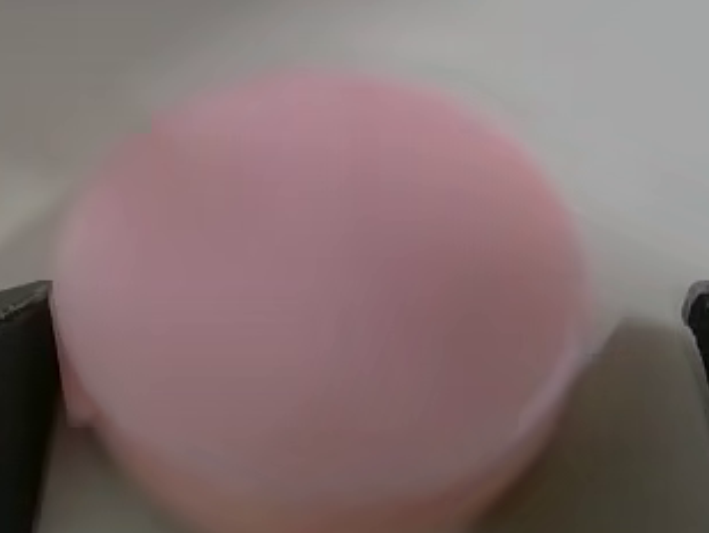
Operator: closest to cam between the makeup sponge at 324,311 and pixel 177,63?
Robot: the makeup sponge at 324,311
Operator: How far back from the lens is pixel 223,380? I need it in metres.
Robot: ~0.083 m
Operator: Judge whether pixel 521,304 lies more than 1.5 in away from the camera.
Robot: yes
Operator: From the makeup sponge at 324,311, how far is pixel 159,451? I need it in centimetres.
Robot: ~2.0 cm
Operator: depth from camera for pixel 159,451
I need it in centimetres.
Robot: ~8.1 cm
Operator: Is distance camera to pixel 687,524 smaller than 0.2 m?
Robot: yes
